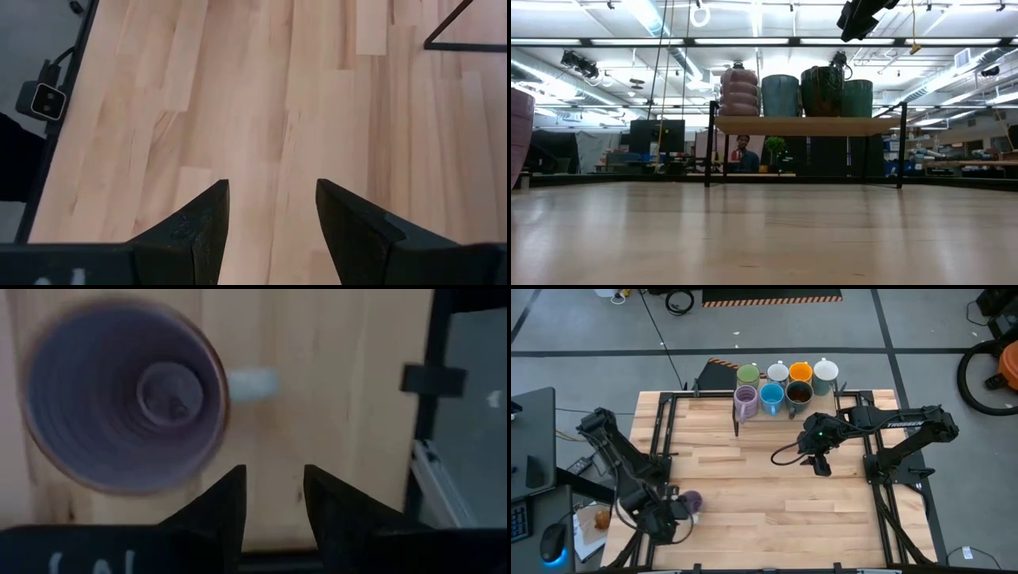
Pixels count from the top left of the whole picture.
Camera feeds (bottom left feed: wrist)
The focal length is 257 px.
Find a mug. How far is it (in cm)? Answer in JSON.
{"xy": [122, 400], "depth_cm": 17.5}
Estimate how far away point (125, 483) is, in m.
0.116
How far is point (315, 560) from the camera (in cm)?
24.3
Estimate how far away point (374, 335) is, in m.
0.223
